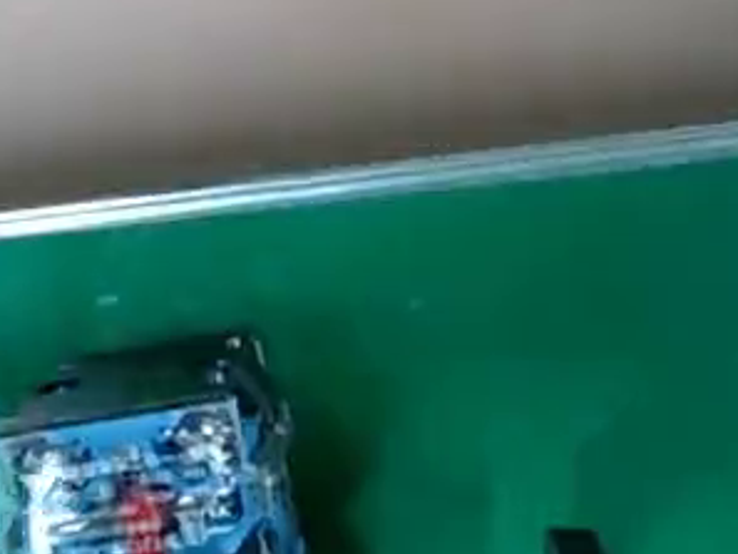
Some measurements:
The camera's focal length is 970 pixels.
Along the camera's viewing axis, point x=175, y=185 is 21.6 cm out.
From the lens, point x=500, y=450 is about 15.7 cm away.
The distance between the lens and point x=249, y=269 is 14.9 cm.
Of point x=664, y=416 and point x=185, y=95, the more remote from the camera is point x=185, y=95.
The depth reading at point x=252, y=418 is 13.9 cm.
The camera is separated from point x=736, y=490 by 15.8 cm.
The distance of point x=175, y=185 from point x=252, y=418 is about 9.2 cm.
